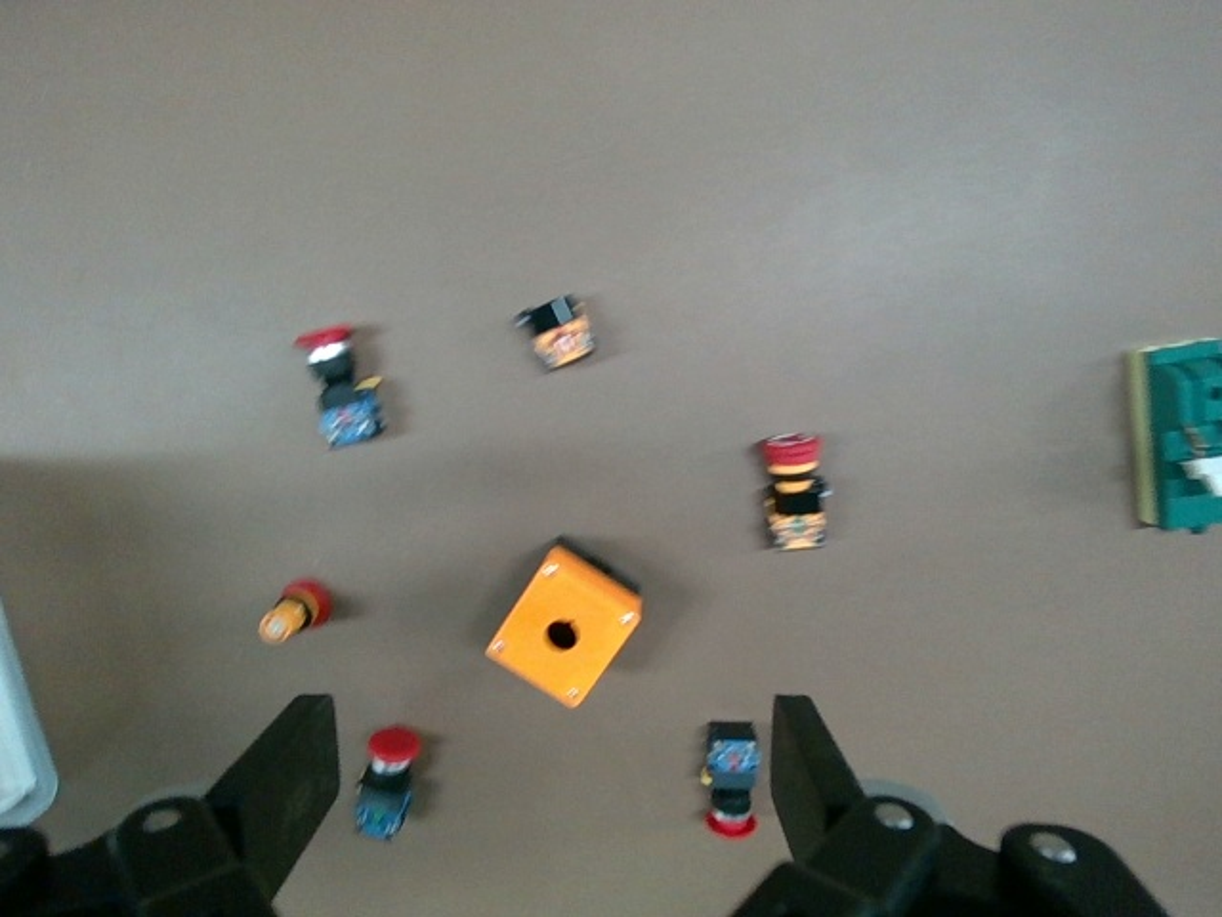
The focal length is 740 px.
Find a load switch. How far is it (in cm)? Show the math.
Pixel: (1180, 436)
Edge pixels: (1174, 342), (1174, 530)
Size in the image = 530 − 342 = 188 px
Actual size ≈ 12.2 cm
Depth = focal length × actual size / size in the image = 740 × 12.2 / 188 = 48.0 cm
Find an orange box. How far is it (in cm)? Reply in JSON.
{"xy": [566, 621], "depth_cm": 48.8}
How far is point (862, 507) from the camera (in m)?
0.517
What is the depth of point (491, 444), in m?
0.525
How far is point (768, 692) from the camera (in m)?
0.548
